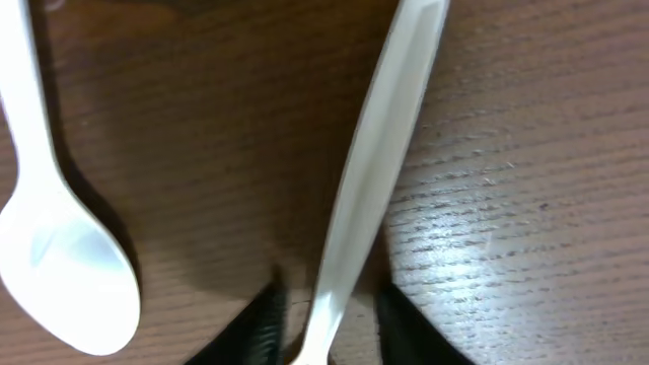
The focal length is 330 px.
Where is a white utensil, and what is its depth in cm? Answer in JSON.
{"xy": [380, 152], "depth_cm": 7.6}
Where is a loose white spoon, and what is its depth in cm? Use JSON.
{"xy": [61, 274], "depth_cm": 9.3}
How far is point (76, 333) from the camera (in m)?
0.10
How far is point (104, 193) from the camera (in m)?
0.08
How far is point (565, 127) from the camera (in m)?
0.07
